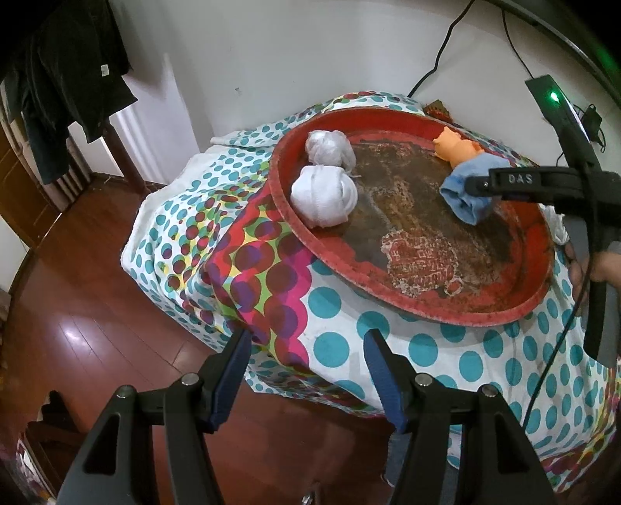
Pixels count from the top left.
Estimate the real-world distance between the light blue rolled sock at (x=462, y=198) and the white rolled sock at (x=324, y=198). ~14.8 cm.
Determine whether the light blue rolled sock at (x=462, y=198) is positioned farther from the camera than the orange toy pig at (x=454, y=146). No.
Estimate how far from the lens the round red tray at (x=427, y=311) is. ~12.5 cm.
I'd like to know the distance between the dotted tablecloth at (x=338, y=350) and the round red tray at (x=427, y=311). ~6.5 cm.
